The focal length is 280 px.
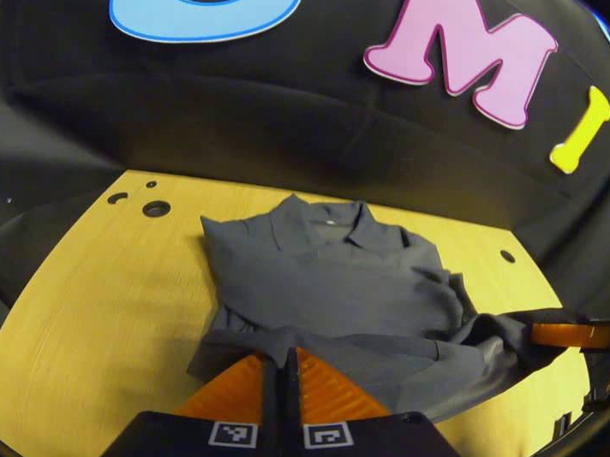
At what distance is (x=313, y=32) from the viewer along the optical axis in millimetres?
286

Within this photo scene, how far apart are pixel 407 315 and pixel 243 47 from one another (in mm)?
482

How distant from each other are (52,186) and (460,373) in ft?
2.61

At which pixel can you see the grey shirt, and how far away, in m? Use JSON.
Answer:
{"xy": [335, 293], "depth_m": 0.364}

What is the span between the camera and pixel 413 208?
600 mm

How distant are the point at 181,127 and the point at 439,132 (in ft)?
1.50

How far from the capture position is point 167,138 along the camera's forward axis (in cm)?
43.8

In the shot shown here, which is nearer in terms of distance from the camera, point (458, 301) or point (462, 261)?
point (458, 301)

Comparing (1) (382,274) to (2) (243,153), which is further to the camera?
(2) (243,153)

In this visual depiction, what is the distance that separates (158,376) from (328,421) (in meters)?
0.24

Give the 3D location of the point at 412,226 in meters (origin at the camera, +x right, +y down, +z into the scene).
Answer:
(0.235, -0.006, 0.567)

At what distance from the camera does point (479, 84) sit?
1.068ft

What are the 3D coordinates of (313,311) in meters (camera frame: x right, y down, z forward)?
(0.012, 0.115, 0.323)

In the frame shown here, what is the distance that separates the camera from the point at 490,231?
63.5cm

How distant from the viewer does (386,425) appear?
0.206 ft

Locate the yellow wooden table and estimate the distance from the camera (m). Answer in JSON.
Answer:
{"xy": [77, 344], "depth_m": 0.214}

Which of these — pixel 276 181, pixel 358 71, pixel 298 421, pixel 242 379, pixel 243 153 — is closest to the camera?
pixel 298 421

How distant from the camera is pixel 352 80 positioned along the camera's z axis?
0.35 m

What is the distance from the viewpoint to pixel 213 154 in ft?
1.57
